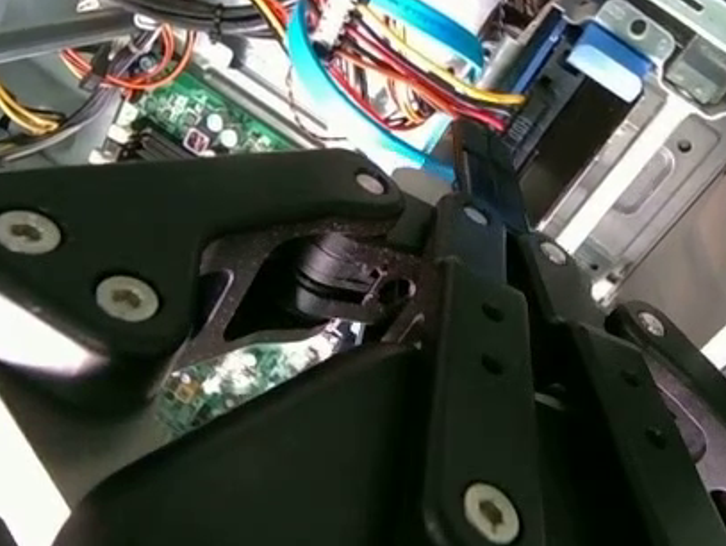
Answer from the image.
the surface at (577,70) range from camera:
153 millimetres
the surface at (498,429) range from camera:
76 millimetres
the surface at (102,298) range from camera:
73 millimetres
the surface at (618,20) range from camera:
141 millimetres
the surface at (566,211) range from camera:
168 millimetres
the surface at (227,516) range from camera:
65 millimetres
distance camera to the surface at (74,116):
353 millimetres
3D dist the surface at (74,116) to the surface at (618,20):
289 millimetres
